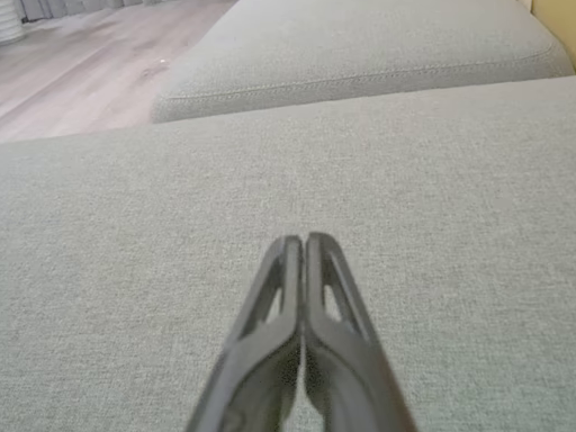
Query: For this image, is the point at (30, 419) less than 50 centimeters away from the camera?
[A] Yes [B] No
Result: A
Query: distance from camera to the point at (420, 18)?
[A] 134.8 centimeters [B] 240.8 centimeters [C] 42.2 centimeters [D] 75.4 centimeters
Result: D
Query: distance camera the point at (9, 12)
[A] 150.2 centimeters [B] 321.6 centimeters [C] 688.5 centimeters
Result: B
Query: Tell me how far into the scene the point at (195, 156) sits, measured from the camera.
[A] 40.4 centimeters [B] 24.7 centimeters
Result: A
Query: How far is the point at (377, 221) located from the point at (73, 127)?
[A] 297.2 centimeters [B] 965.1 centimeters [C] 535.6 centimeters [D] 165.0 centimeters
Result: D
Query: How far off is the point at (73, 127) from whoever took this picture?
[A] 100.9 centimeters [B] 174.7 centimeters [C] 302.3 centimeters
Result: B
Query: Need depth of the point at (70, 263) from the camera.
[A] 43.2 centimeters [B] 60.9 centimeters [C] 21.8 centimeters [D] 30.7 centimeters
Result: D
